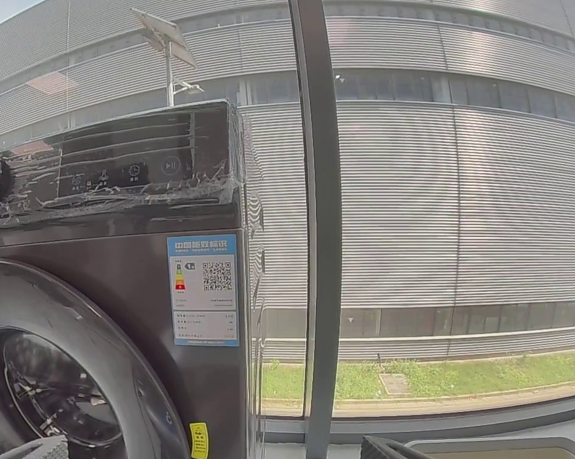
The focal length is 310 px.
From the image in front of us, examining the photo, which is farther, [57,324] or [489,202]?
[489,202]

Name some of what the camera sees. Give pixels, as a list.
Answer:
- tall window wall [459, 183]

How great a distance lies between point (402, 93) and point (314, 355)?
76.6cm

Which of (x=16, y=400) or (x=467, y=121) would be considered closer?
(x=16, y=400)

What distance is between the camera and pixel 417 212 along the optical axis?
2.981 ft

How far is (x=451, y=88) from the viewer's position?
891 mm

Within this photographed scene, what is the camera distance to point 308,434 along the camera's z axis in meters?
0.82

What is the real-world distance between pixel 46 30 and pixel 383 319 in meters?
1.60

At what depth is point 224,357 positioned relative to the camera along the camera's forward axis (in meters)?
0.29

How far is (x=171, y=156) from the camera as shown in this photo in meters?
0.28

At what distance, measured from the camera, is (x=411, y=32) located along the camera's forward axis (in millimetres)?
874

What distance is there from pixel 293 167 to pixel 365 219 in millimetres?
252

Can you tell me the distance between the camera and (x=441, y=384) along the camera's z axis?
957 millimetres

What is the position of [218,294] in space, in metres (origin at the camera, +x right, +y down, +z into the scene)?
(-0.063, 0.060, 0.283)

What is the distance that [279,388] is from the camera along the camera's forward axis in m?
0.92

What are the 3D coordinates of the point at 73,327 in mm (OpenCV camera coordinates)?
(-227, 102, 274)

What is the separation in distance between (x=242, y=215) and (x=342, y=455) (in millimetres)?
924
